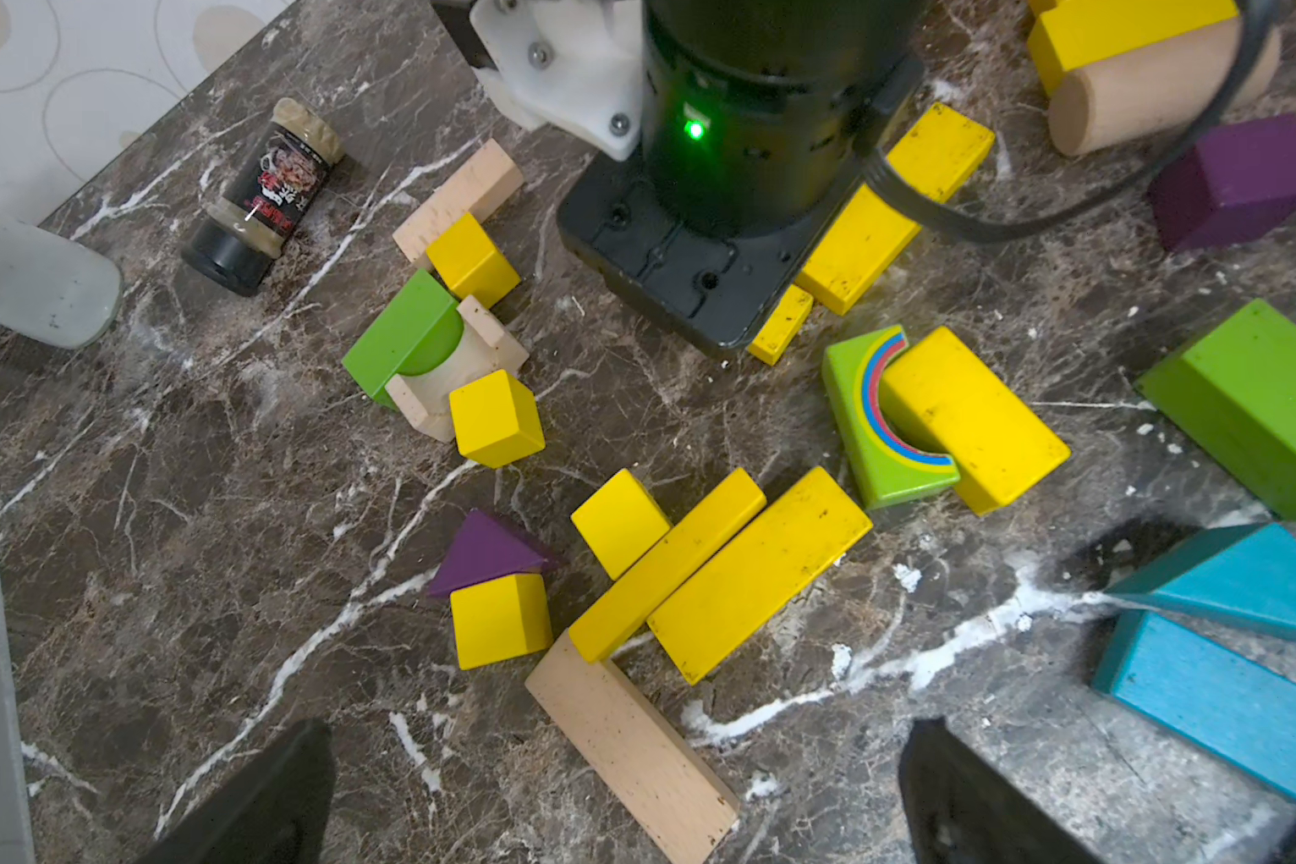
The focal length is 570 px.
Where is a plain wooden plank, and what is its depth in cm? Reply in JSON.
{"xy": [671, 790], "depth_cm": 21.0}
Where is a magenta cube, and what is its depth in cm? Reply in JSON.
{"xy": [1229, 190], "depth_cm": 19.2}
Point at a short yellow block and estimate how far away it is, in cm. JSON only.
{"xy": [953, 409], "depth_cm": 20.1}
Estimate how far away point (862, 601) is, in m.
0.220
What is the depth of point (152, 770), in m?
0.292
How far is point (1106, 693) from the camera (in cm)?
18.4
